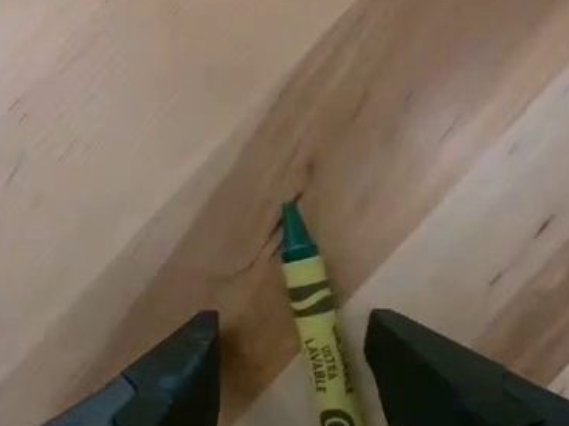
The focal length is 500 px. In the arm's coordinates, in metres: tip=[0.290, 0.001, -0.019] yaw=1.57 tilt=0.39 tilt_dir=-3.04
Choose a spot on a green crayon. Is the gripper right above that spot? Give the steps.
Green crayon: at (320, 360)
Where the gripper would land: (303, 336)
Gap right in the picture ≈ 0.003 m
Gap up in the picture ≈ -0.003 m
Picture right, in the arm's axes = (cos(yaw), sin(yaw)) = (cos(1.57), sin(1.57)) = (0.001, 1.000)
Picture up, in the arm's axes = (-sin(yaw), cos(yaw)) = (-1.000, 0.001)
Move = gap right × picture right + gap up × picture up = 0.003 × (0.001, 1.000) + (-0.003) × (-1.000, 0.001) = (0.003, 0.003) m
Goal = tip + move = (0.290, 0.001) + (0.003, 0.003) = (0.293, 0.004) m
Distance to move = √(0.003² + 0.003²) = 0.004 m
Lined up (within 0.02 m)? 0.004 < 0.02, so yes
